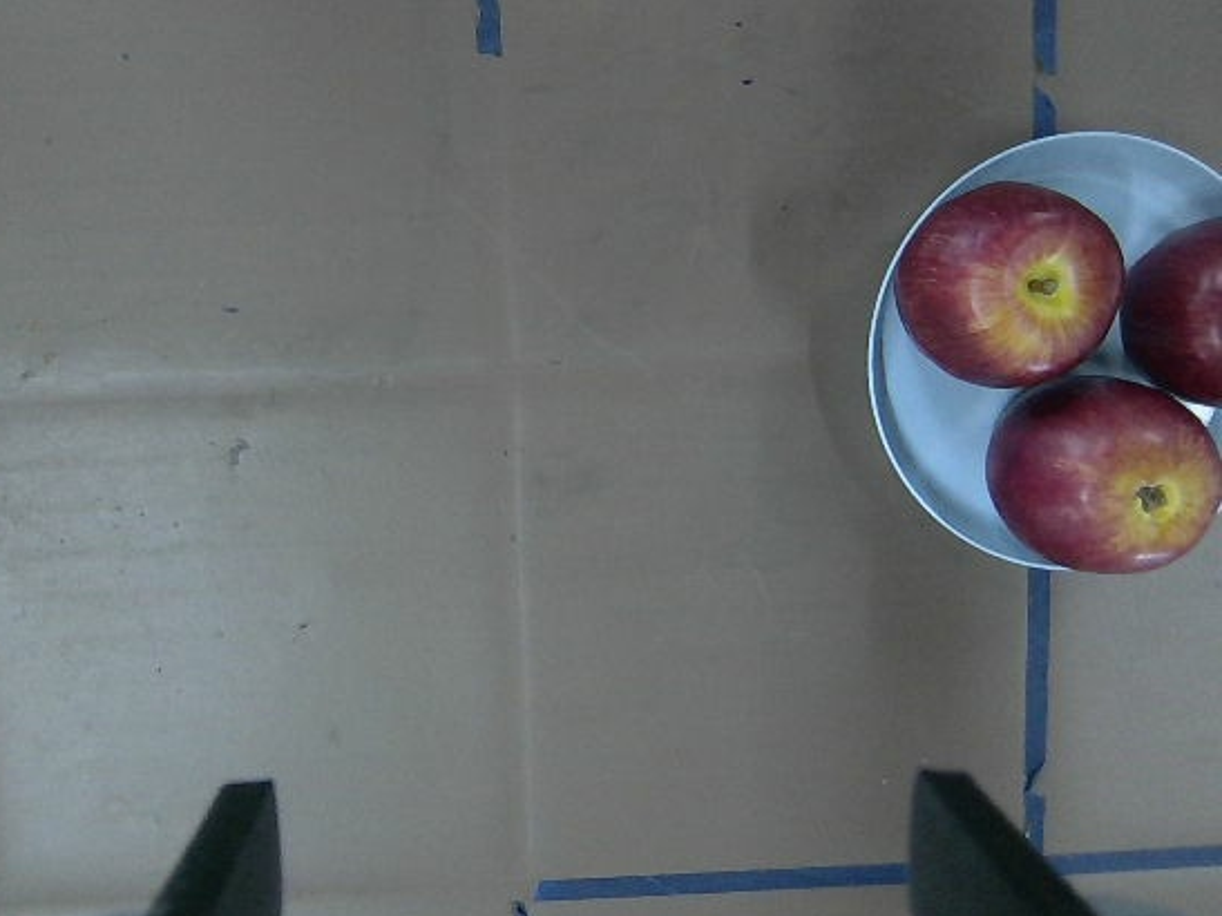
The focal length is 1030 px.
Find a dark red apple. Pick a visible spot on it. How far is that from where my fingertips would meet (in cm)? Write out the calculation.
Where the fingertips would meet: pixel (590, 807), depth ≈ 16.0 cm
Dark red apple: pixel (1173, 282), depth ≈ 39.7 cm
Forward = object depth - fingertip depth = 39.7 - 16.0 = 23.7 cm
Right of the fingertips ≈ 24.1 cm
Down from the fingertips ≈ -11.3 cm
Straight-line distance = √(forward² + right² + down²) = √(23.7² + 24.1² + (-11.3)²) = 35.6 cm
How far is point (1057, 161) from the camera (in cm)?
43.0
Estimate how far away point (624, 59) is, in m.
0.43
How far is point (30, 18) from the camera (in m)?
0.43
